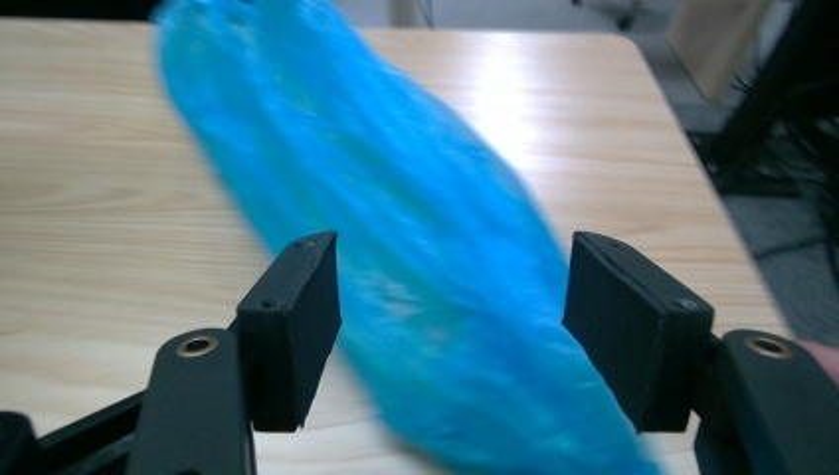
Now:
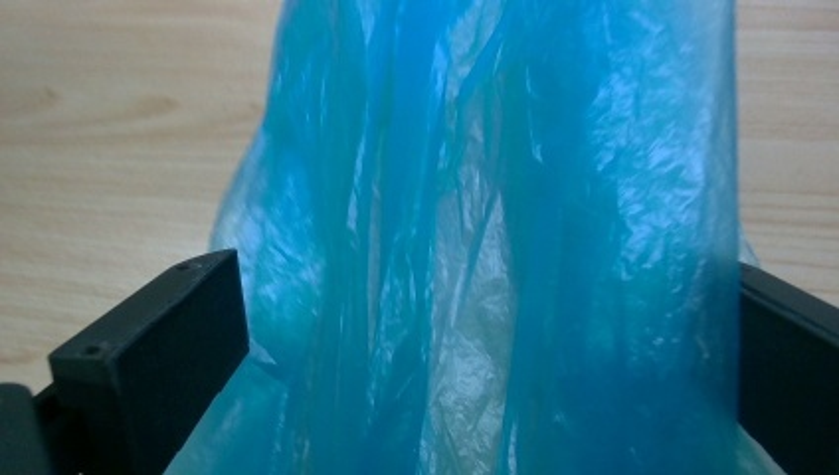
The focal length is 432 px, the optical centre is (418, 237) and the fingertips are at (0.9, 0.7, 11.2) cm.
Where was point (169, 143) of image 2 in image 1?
[132, 214]
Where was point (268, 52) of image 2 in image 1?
[197, 162]
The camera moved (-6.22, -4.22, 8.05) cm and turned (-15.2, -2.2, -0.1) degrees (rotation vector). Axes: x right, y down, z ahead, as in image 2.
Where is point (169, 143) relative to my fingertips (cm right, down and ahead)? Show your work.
Match in image 1: (132, 214)
Lens distortion: small
With the camera's turn undone = (132, 214) rotated by (15.2, 2.2, 0.1) degrees = (142, 96)
Parallax in y = 96 - 143 = -47 px
Pixels from centre = 96 - 237 = -141 px
Depth = (focal length * move down - pixels from centre * move ahead) / parallax = (432 * (-4.22) - (-141) * 8.05) / (-47) = (-1823.04 - (-1135.05)) / (-47) = -687.99 / (-47) = 14.6 cm
Right of the camera = (x - centre x) * depth / focal length = (169 - 418) * 14.6 / 432 = -8.4 cm
Down from the camera = (y - centre y) * depth / focal length = (143 - 237) * 14.6 / 432 = -3.2 cm
From the fingertips = (right, down, depth) - fingertips = (-8.4, -3.2, 14.6) - (0.9, 0.7, 11.2) = (-9.3, -3.9, 3.4) cm
Between the fingers? no
